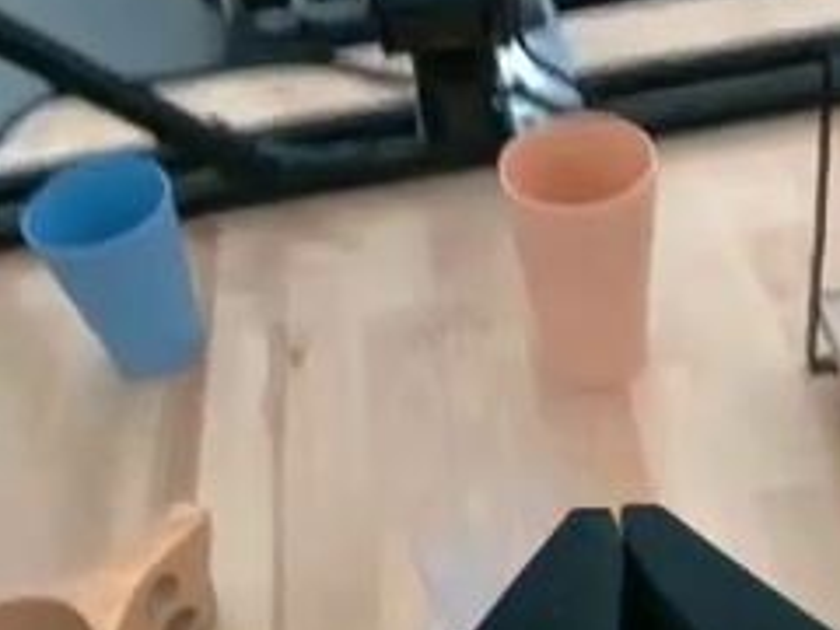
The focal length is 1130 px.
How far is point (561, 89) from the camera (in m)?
0.774
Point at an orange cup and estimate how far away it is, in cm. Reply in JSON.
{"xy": [579, 166], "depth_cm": 57.1}
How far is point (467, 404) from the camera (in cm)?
61.8
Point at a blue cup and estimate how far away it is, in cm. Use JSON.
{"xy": [103, 236], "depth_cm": 64.3}
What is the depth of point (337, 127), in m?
0.793
